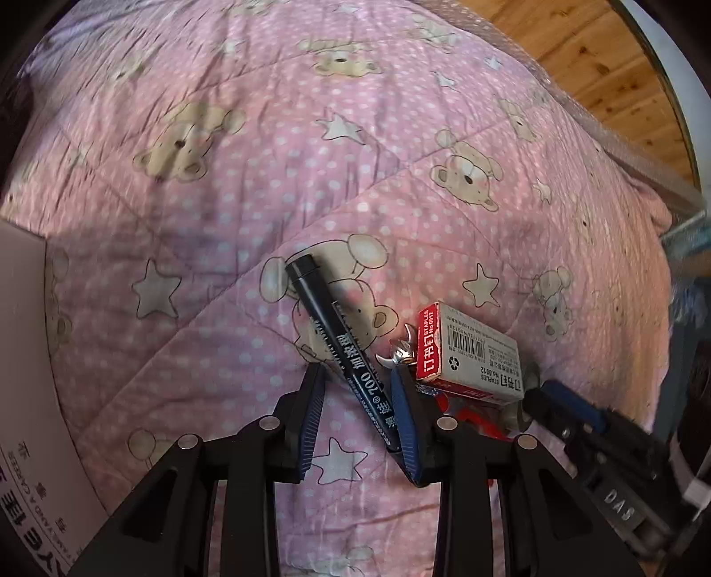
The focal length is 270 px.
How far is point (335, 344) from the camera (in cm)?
11.7
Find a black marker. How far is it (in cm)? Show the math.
Position in the image: (305, 275)
Opposite edges: (336, 361), (360, 348)
Apparent size = sqrt((360 - 336)^2 + (361 - 348)^2) = 27 px
Physical size: about 1.2 cm
Depth = focal length * physical size / apparent size = 270 * 1.2 / 27 = 12.0 cm
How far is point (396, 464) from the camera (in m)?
0.128
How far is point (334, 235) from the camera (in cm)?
12.9
